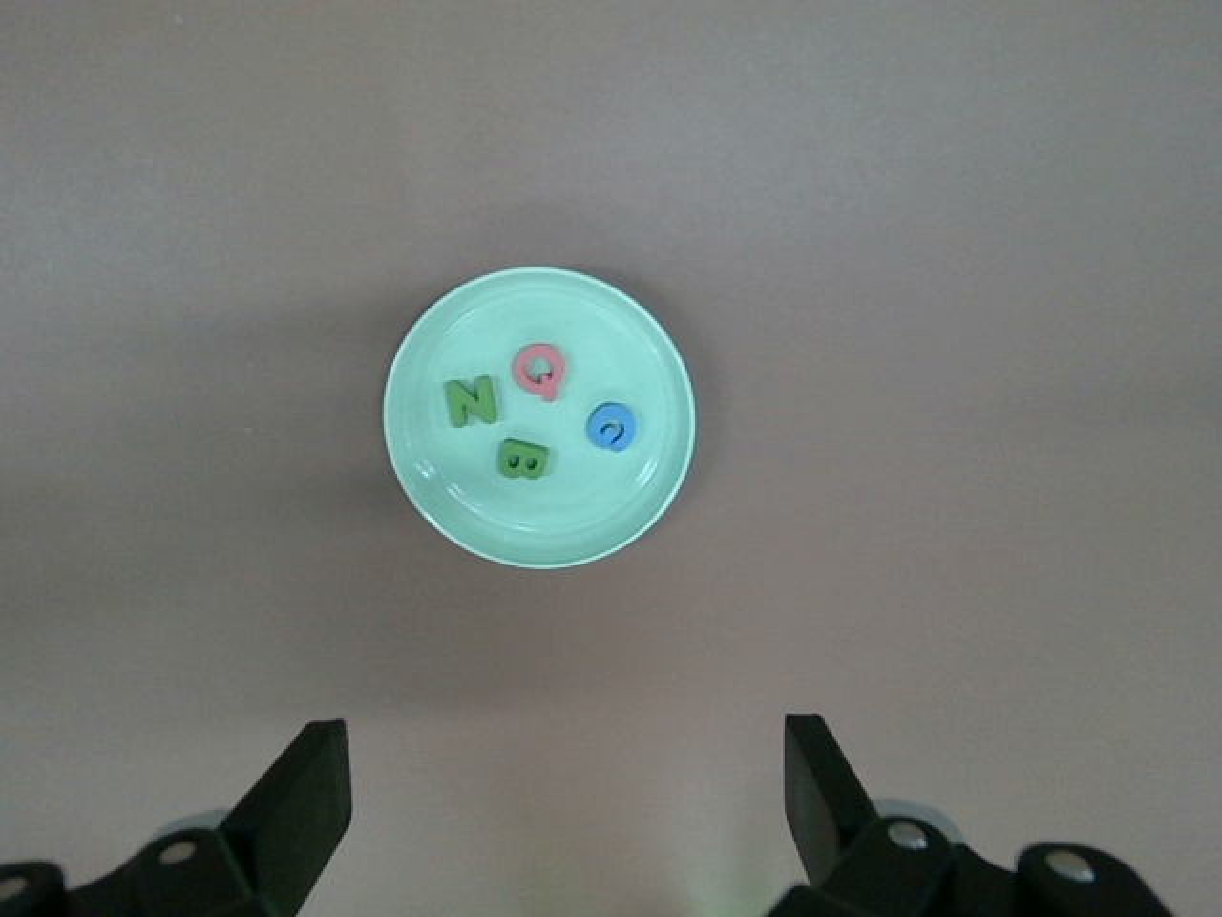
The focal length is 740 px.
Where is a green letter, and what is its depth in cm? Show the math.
Location: (520, 459)
Edge pixels: (498, 457), (546, 461)
Size in the image = sqrt((546 - 498)^2 + (461 - 457)^2) = 48 px
Physical size ≈ 3.2 cm
Depth = focal length * physical size / size in the image = 740 * 3.2 / 48 = 49.3 cm
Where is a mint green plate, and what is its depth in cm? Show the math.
Location: (596, 497)
Edge pixels: (384, 418), (694, 418)
Size in the image = 694 - 384 = 310 px
Physical size ≈ 19.7 cm
Depth = focal length * physical size / size in the image = 740 * 19.7 / 310 = 47.0 cm
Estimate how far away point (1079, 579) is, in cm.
53.7
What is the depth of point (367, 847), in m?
0.604
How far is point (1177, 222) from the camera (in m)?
0.462
